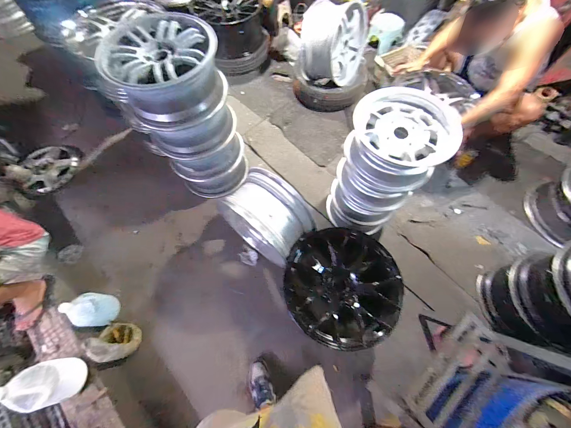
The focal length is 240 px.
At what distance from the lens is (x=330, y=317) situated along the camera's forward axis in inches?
40.66

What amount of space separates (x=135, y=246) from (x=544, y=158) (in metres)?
2.14

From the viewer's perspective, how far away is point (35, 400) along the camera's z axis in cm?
83.9

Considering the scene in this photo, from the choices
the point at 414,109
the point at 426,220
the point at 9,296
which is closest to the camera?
the point at 414,109

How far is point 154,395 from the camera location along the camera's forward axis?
3.661ft

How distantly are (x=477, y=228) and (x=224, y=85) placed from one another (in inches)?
57.04

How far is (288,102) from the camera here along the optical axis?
1781 millimetres

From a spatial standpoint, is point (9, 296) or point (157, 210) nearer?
point (9, 296)

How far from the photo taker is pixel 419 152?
33.18 inches

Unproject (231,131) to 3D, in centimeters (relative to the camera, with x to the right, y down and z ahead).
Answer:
(-27.9, -42.4, 125.4)

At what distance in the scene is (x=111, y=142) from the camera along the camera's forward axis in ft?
5.18

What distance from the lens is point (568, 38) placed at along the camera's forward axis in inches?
51.96

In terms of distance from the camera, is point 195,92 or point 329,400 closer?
point 329,400

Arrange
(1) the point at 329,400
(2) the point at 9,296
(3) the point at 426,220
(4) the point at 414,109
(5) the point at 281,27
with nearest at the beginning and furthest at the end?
(1) the point at 329,400
(4) the point at 414,109
(2) the point at 9,296
(3) the point at 426,220
(5) the point at 281,27

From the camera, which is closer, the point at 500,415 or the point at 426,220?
the point at 500,415

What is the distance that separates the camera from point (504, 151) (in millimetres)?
1308

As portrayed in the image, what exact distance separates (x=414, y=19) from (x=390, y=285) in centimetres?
200.1

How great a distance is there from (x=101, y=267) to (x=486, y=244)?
199.0 cm

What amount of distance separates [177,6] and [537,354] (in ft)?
10.69

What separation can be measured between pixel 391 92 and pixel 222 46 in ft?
4.75

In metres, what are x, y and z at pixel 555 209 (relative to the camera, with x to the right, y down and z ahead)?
(1.247, -0.019, 1.127)

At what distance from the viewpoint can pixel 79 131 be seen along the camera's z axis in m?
1.88

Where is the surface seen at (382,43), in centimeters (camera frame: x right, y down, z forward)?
(73.7, -129.8, 185.5)
